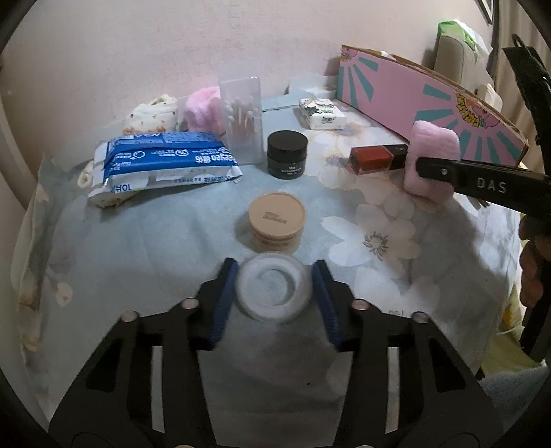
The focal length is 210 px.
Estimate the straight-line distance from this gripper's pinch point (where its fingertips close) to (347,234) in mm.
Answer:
54

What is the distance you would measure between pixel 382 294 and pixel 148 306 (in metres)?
0.133

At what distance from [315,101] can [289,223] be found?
20.7 centimetres

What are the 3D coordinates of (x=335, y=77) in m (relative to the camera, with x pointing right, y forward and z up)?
(0.100, 0.283, 0.238)

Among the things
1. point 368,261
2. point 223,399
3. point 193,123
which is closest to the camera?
point 223,399

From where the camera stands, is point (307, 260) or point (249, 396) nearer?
point (249, 396)

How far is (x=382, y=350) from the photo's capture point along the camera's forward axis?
46 mm

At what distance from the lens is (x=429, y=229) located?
0.441 ft

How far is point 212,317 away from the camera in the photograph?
0.067 m

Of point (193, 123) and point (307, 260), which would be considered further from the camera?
point (193, 123)

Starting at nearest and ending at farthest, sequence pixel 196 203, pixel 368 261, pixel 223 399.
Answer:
pixel 223 399
pixel 368 261
pixel 196 203

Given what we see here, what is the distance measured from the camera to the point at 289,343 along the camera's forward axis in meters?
0.090

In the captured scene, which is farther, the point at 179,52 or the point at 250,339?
the point at 179,52

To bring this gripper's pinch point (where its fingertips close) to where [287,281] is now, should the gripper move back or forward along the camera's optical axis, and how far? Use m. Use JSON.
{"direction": "back", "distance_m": 0.023}

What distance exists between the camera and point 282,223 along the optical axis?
111 mm

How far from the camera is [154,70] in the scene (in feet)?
0.553

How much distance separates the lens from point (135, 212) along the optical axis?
0.142m

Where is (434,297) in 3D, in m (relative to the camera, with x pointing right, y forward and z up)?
(0.101, 0.099, -0.049)

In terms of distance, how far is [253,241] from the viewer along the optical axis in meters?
0.128

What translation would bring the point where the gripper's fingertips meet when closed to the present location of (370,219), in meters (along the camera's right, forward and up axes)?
(0.067, 0.009, 0.036)

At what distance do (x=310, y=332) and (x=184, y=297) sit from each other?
69 millimetres

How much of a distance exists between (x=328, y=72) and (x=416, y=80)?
0.511ft

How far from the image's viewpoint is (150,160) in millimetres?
128

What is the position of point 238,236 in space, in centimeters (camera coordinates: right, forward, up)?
(-2.3, 13.0, -1.0)

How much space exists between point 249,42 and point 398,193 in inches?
9.80

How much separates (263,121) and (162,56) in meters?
0.153

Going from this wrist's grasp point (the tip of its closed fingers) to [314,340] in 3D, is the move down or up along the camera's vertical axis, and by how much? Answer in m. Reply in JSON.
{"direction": "down", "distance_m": 0.024}
